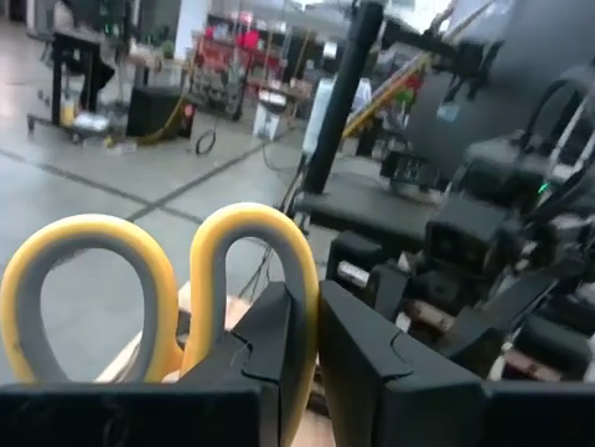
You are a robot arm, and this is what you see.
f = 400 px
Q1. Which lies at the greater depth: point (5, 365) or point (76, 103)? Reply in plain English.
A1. It's point (76, 103).

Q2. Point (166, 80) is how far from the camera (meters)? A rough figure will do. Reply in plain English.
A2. Somewhere near 4.6 metres.

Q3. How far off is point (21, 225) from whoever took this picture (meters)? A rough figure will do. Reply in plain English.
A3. It's roughly 2.2 metres from the lens.

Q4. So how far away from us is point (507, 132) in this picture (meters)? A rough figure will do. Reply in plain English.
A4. Roughly 0.8 metres from the viewpoint.

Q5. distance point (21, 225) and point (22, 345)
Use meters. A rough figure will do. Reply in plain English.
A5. Approximately 2.6 metres.

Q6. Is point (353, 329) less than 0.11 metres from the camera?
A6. Yes.

